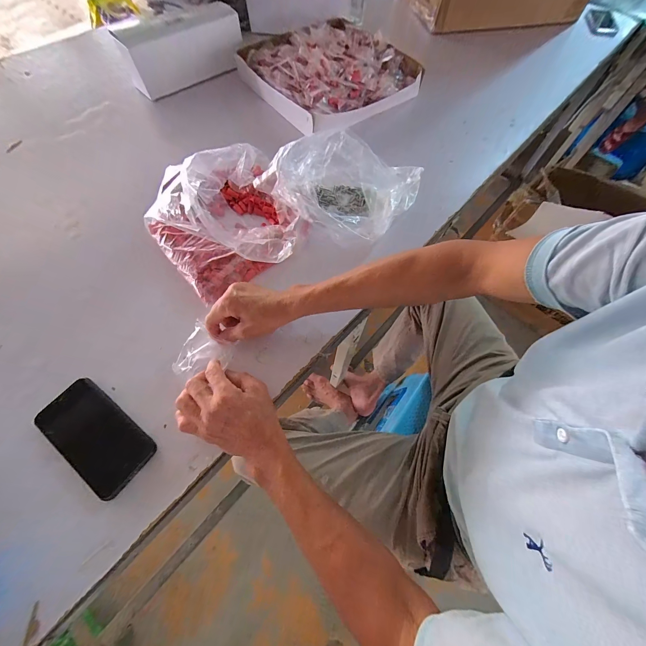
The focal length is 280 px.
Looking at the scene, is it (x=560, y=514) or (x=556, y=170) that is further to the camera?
(x=556, y=170)

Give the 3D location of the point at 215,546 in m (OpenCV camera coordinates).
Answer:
(-0.373, 0.778, 0.992)

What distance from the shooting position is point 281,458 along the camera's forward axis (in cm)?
34.1

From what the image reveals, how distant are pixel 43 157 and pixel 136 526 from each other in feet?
2.604

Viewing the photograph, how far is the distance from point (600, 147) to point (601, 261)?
2358 millimetres

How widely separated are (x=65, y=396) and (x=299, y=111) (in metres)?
0.690

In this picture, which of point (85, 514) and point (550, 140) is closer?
point (85, 514)

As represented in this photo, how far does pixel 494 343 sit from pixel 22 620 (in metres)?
0.787

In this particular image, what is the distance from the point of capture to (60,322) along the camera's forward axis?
455mm

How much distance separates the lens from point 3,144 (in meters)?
0.655

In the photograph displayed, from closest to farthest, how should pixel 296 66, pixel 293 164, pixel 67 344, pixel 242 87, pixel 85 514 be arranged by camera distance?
pixel 85 514 → pixel 67 344 → pixel 293 164 → pixel 296 66 → pixel 242 87

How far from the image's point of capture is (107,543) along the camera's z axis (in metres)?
0.327

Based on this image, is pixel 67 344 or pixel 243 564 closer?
pixel 67 344

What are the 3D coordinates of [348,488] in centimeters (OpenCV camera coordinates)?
(4.1, 27.4, 47.2)

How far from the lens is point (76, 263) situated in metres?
0.513

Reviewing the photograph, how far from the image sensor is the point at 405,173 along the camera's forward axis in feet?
1.839

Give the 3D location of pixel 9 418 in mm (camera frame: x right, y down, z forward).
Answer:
(-416, 127, 378)

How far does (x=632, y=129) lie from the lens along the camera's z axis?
1.632 meters

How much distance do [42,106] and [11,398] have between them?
0.784 meters

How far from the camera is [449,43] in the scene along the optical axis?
3.343 ft

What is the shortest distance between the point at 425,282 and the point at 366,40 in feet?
2.726

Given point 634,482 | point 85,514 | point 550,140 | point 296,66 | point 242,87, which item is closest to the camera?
point 634,482

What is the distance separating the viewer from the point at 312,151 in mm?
550
